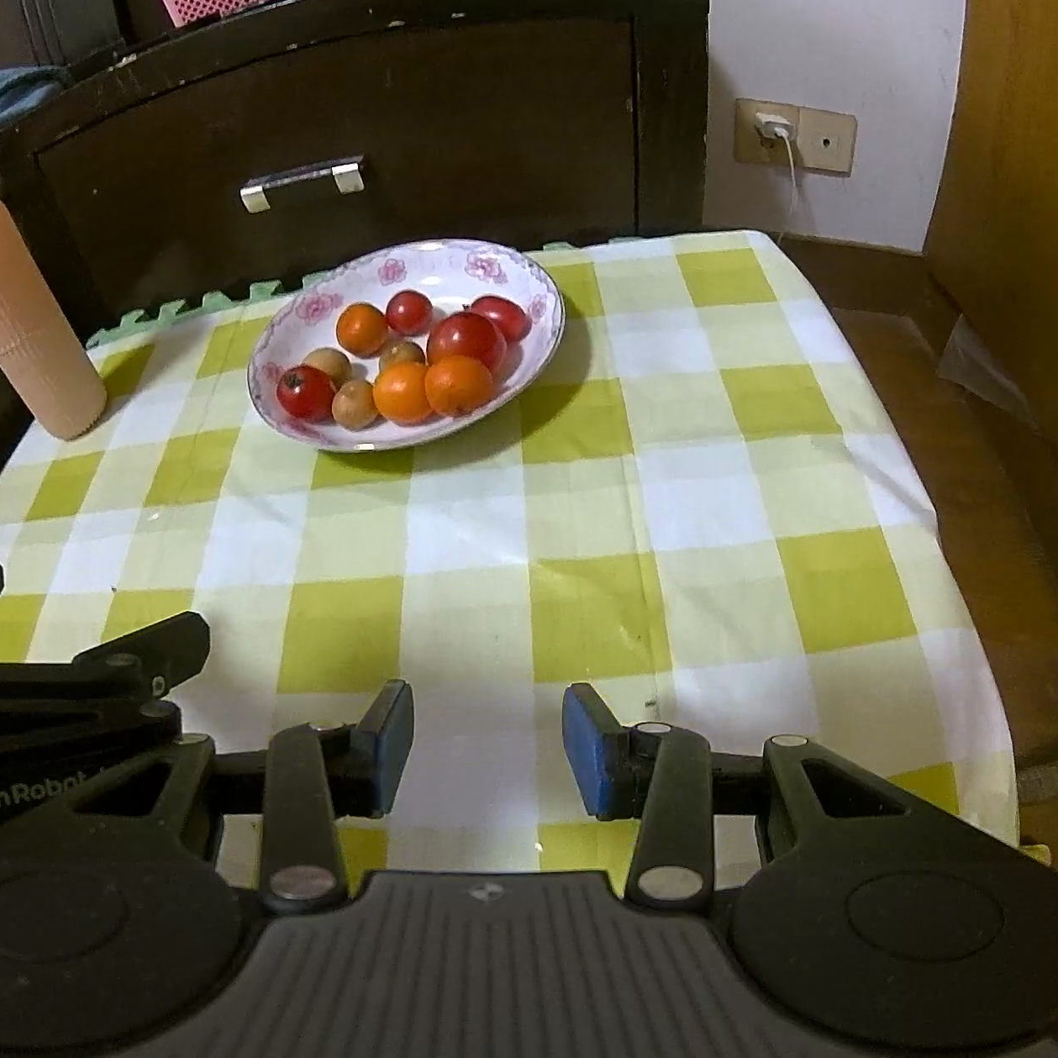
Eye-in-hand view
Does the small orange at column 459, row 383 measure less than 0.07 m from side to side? Yep
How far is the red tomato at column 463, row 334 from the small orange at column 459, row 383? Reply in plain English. Roughly 0.04 m.
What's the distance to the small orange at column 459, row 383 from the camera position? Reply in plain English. I'd estimate 0.28 m.
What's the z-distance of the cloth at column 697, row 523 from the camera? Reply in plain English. Close to 0.27 m.
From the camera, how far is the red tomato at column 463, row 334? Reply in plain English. Estimated at 0.30 m.
